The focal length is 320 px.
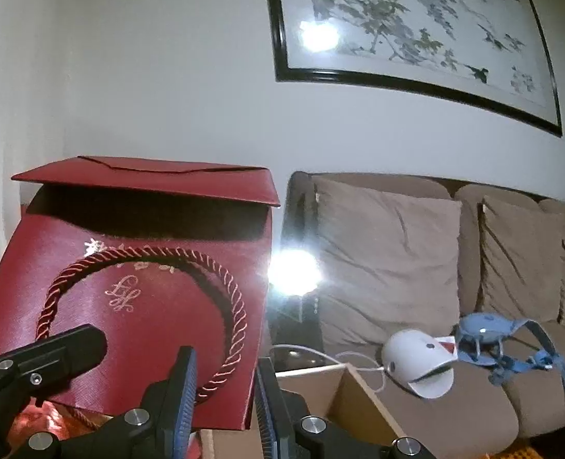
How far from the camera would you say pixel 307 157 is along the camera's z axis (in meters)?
1.24

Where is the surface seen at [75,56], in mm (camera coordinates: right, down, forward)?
(-864, -834, 1055)

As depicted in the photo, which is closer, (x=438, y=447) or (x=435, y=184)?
(x=438, y=447)

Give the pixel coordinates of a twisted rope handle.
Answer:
[239,313]

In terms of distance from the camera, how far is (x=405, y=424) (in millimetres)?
570

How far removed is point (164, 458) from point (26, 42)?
131.2cm

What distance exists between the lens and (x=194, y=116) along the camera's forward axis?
118.3 cm

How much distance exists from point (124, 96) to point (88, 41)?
0.37 meters

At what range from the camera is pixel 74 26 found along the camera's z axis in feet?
3.35

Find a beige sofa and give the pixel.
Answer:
[491, 383]

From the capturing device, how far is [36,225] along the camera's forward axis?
13.7cm

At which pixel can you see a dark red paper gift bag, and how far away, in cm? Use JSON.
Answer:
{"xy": [140, 316], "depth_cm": 12.7}

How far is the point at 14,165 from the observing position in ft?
2.48

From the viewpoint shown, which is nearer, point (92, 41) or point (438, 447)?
point (438, 447)

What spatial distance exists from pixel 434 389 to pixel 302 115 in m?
1.04

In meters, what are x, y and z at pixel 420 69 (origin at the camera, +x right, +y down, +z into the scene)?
(0.639, -0.719, 1.196)

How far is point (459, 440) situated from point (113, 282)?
0.77m

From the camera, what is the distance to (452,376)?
68.6 centimetres

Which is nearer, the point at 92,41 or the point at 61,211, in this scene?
the point at 61,211

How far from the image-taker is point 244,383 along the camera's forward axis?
0.377 feet
